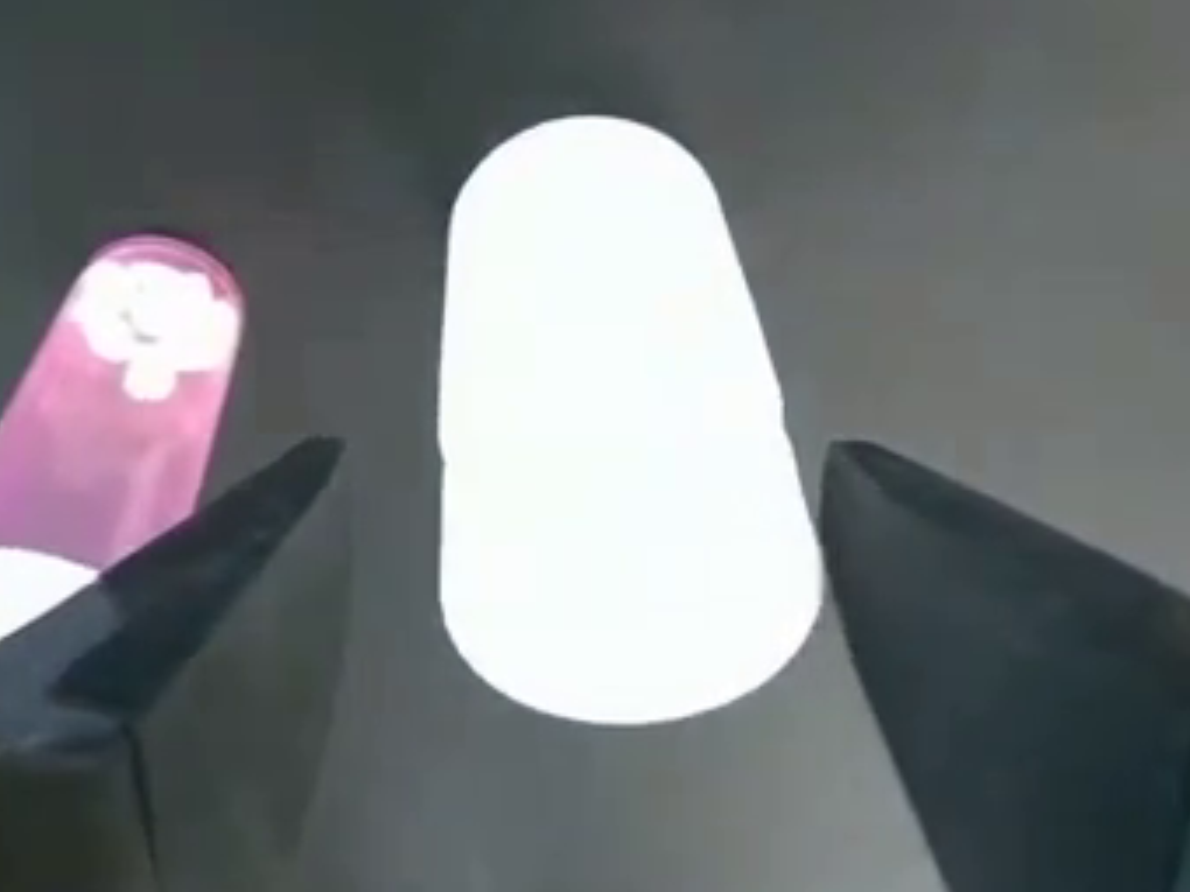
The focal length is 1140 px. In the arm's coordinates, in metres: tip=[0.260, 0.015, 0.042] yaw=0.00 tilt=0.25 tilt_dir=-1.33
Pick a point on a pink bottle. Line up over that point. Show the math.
Pink bottle: at (92, 439)
Spot straight below the gripper: (594, 487)
Error right in the picture: about -0.052 m
Error up in the picture: about -0.004 m
Picture right, in the arm's axes = (cos(yaw), sin(yaw)) = (cos(0.00), sin(0.00)) = (1.000, 0.000)
Picture up, in the arm's axes = (-sin(yaw), cos(yaw)) = (0.000, 1.000)
Move = error right * picture right + error up * picture up = -0.052 * (1.000, 0.000) + (-0.004) * (0.000, 1.000) = (-0.052, -0.004) m
Target = tip + move = (0.260, 0.015) + (-0.052, -0.004) = (0.208, 0.011) m
Distance to move = sqrt((-0.052)^2 + (-0.004)^2) = 0.052 m
Lined up to begin with (within 0.02 m)? 0.052 >= 0.02, so no
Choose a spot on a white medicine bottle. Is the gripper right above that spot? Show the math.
White medicine bottle: at (610, 456)
Spot straight below the gripper: (594, 487)
Error right in the picture: about -0.001 m
Error up in the picture: about 0.014 m
Picture right, in the arm's axes = (cos(yaw), sin(yaw)) = (cos(0.00), sin(0.00)) = (1.000, 0.000)
Picture up, in the arm's axes = (-sin(yaw), cos(yaw)) = (0.000, 1.000)
Move = error right * picture right + error up * picture up = -0.001 * (1.000, 0.000) + 0.014 * (0.000, 1.000) = (-0.001, 0.014) m
Target = tip + move = (0.260, 0.015) + (-0.001, 0.014) = (0.259, 0.029) m
Distance to move = sqrt((-0.001)^2 + 0.014^2) = 0.014 m
Lined up (within 0.02 m)? 0.014 < 0.02, so yes
